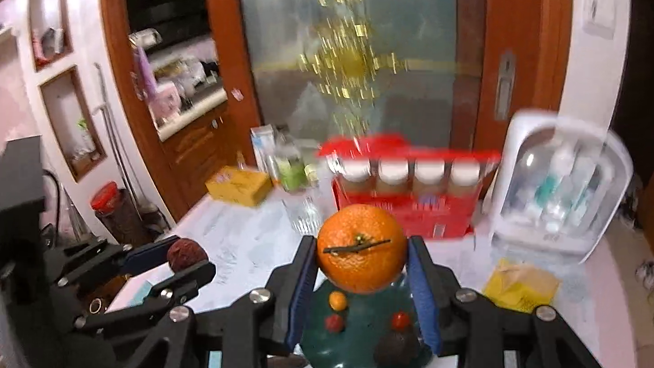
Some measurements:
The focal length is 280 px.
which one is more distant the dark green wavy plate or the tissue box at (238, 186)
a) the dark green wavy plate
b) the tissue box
b
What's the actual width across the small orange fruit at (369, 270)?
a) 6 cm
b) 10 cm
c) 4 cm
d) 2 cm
c
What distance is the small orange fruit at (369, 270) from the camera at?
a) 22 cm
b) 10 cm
b
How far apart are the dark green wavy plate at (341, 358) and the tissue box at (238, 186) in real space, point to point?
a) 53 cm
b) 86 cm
a
